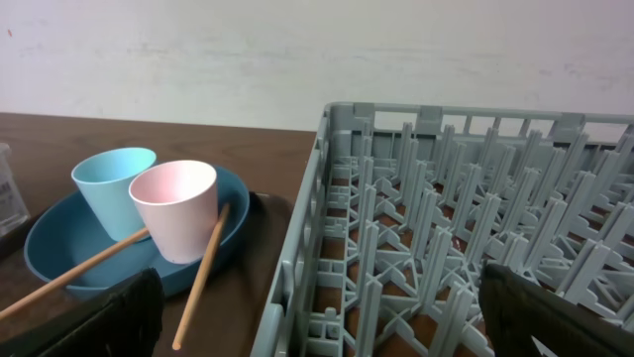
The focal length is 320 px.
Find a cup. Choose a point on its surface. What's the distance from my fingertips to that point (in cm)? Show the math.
Where the fingertips would meet: at (313, 295), depth ~ 9.5 cm
Cup: at (174, 188), depth ~ 32.8 cm
Ahead = object depth - fingertip depth = 32.8 - 9.5 = 23.3 cm
Right of the fingertips ~ -14.2 cm
Down from the fingertips ~ -2.3 cm
Straight-line distance = sqrt(ahead**2 + right**2 + down**2) = sqrt(23.3**2 + (-14.2)**2 + (-2.3)**2) = 27.4 cm
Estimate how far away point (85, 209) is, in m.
0.350
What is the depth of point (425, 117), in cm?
44.8
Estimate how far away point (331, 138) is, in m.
0.467
